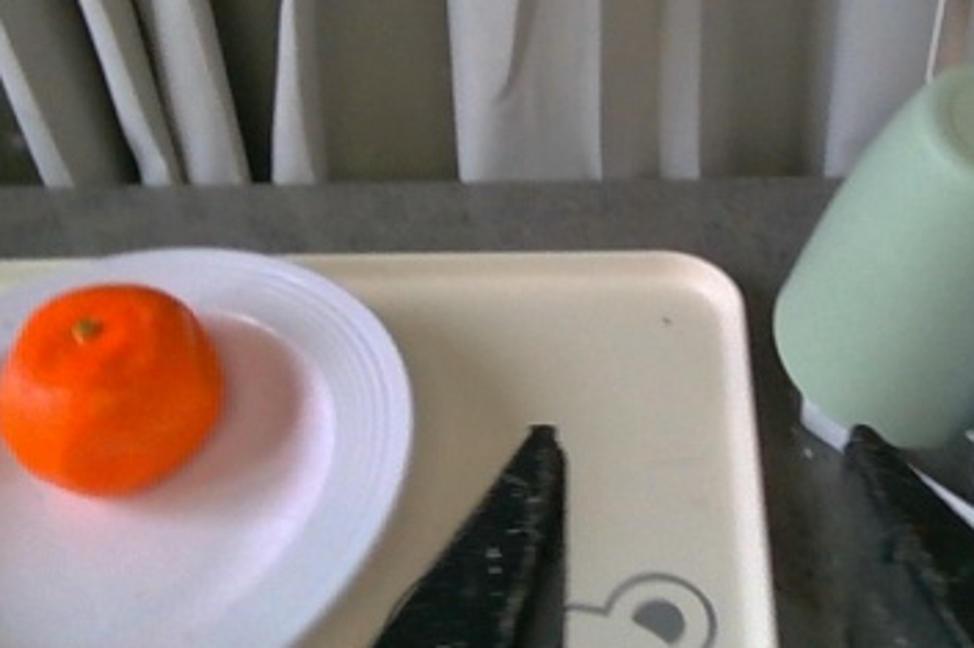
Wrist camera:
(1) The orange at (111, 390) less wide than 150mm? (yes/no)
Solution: yes
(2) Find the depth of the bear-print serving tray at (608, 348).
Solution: 455mm
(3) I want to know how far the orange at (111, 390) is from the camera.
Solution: 365mm
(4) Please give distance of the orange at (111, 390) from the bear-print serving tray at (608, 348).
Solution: 188mm
